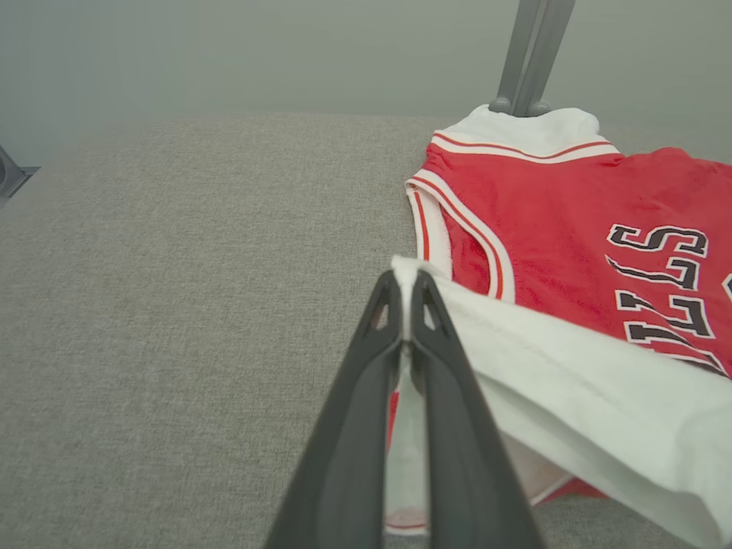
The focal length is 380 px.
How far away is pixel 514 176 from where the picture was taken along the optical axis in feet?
0.910

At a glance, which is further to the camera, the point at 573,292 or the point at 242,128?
the point at 242,128

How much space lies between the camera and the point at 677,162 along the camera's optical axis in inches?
10.56

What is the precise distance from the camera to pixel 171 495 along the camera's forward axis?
0.569 ft

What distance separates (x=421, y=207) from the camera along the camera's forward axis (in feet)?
0.860

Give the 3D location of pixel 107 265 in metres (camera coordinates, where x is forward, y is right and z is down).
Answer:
(0.254, -0.169, -0.006)

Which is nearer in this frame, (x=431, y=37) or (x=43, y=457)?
(x=43, y=457)

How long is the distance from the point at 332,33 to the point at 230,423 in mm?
585

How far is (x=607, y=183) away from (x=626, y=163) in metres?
0.031

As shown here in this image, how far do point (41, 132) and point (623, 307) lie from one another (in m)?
0.989

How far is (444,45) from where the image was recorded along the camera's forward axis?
567 mm

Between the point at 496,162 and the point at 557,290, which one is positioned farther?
the point at 496,162

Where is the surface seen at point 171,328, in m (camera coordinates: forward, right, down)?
(0.222, -0.111, 0.031)

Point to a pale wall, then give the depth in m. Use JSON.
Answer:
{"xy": [211, 52], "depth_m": 0.600}

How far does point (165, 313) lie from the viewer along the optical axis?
0.228 m

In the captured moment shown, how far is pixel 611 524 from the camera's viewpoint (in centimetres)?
15.6

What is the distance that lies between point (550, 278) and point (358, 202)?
5.58 inches

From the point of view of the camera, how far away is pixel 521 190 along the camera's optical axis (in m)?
0.269
